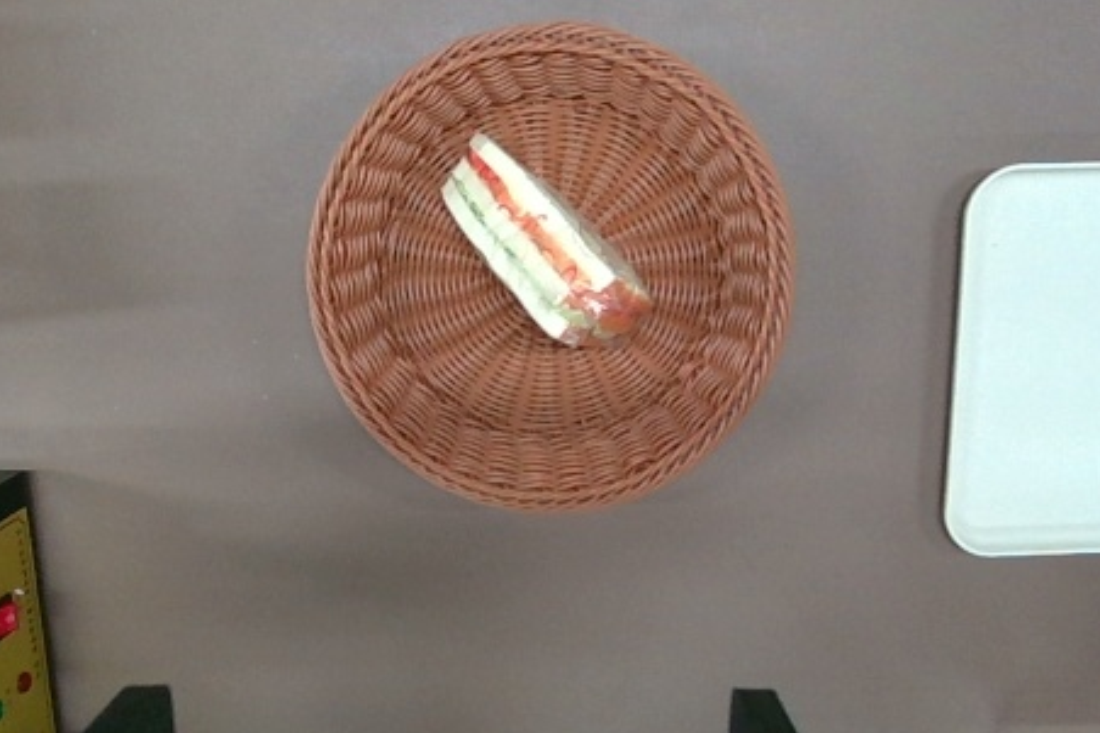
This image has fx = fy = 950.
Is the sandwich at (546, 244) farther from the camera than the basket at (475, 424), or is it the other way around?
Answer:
basket
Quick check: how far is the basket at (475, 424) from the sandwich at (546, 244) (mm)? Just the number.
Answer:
161
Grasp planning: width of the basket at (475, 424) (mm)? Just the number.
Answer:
292
